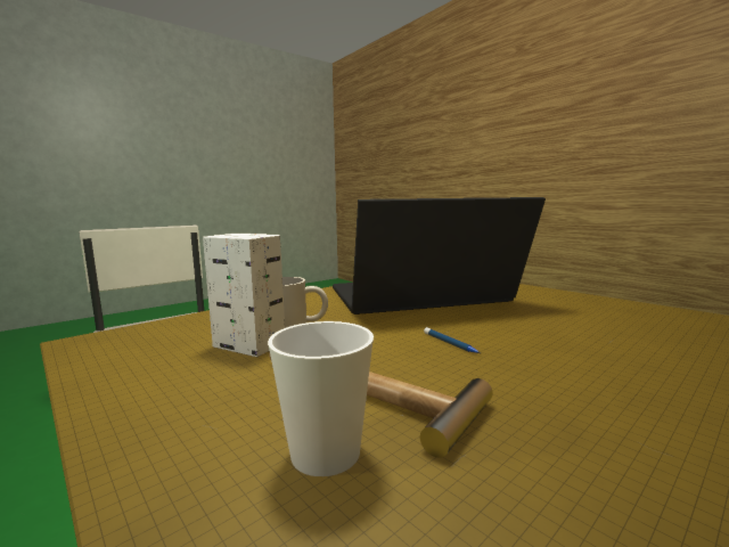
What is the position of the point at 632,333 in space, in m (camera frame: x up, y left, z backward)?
(-0.096, -0.429, -0.613)

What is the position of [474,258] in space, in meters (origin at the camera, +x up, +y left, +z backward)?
(0.030, -0.211, -0.736)

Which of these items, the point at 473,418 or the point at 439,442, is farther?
the point at 473,418

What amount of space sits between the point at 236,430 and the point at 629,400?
40.8 cm

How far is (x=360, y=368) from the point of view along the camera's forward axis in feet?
0.953

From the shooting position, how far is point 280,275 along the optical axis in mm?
569

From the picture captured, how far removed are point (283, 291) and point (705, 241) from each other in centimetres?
240.1

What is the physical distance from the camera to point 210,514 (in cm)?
26.7

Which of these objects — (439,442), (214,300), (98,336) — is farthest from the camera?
(98,336)

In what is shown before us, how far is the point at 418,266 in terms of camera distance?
71.5 cm

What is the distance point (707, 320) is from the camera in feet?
2.197

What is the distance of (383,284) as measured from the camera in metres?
0.717

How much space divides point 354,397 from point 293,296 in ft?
1.090

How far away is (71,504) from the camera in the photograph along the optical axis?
279 millimetres

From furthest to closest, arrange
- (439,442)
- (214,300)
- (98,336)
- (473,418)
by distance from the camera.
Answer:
1. (98,336)
2. (214,300)
3. (473,418)
4. (439,442)

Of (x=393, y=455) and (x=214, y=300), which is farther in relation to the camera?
(x=214, y=300)

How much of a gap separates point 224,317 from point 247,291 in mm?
65

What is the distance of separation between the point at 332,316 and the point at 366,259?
0.435ft

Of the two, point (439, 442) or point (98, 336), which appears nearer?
point (439, 442)

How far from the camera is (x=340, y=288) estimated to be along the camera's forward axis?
2.958 ft

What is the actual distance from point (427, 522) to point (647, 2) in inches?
112.92

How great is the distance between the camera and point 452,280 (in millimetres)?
751

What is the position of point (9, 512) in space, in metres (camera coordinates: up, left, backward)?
(-0.748, 1.113, -1.202)
